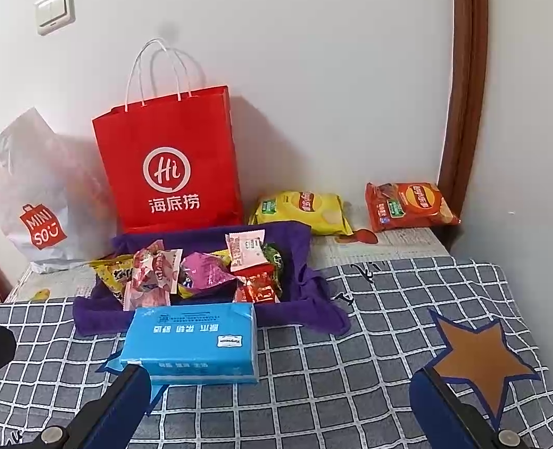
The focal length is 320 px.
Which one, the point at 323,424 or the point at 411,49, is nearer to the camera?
the point at 323,424

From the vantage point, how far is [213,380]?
32.6 cm

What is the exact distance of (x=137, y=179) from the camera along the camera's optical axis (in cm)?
52.0

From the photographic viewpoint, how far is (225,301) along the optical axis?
446 millimetres

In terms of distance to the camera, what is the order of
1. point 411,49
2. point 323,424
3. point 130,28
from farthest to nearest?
1. point 411,49
2. point 130,28
3. point 323,424

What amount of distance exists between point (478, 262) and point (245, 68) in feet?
1.806

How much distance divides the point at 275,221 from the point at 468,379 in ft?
1.340

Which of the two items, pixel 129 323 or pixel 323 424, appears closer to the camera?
pixel 323 424

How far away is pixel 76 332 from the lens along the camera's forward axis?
39.6cm

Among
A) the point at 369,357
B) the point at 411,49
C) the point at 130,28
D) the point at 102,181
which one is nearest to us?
the point at 369,357

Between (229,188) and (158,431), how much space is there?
1.272ft

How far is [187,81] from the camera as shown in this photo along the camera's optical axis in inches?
21.19

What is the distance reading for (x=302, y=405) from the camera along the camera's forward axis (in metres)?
0.305

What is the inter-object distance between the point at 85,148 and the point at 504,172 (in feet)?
2.700

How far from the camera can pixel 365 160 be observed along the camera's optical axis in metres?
0.651

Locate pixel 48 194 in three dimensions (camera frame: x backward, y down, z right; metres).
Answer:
(-0.457, -0.071, -0.397)

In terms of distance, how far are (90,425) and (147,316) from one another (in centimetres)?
31.9

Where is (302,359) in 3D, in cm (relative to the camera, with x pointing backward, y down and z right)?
(-35.9, 16.1, 3.2)

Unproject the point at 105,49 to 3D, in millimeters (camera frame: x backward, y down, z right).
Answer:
(-473, -345, -314)

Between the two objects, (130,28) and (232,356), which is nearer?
(232,356)

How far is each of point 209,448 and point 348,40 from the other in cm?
66.1

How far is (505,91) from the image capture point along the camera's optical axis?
1.469 ft

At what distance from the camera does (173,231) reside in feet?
1.865
